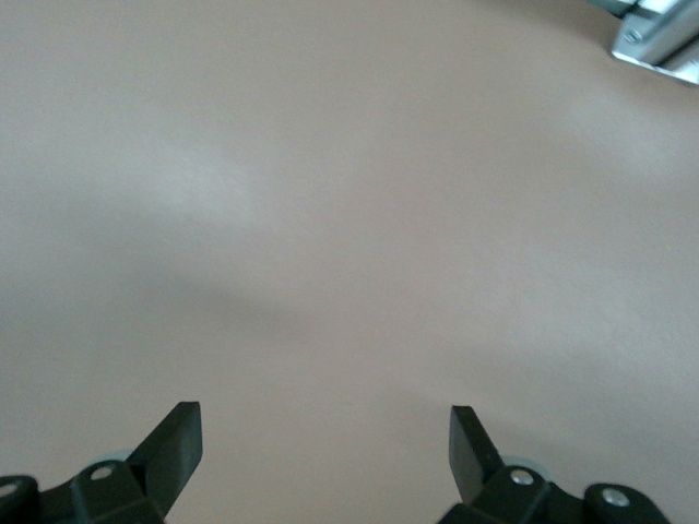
Measured at the fingertips, my distance to the metal bracket at (x=655, y=45) is 430 mm.
